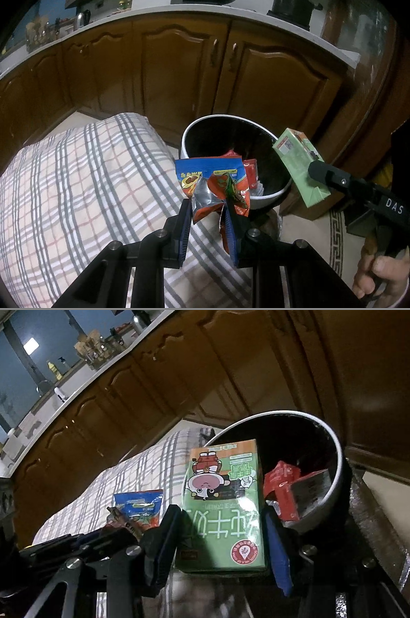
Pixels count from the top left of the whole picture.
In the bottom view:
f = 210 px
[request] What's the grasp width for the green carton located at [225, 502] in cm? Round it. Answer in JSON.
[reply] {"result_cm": 4}
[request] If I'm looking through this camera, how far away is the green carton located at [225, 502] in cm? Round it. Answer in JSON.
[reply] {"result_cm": 11}
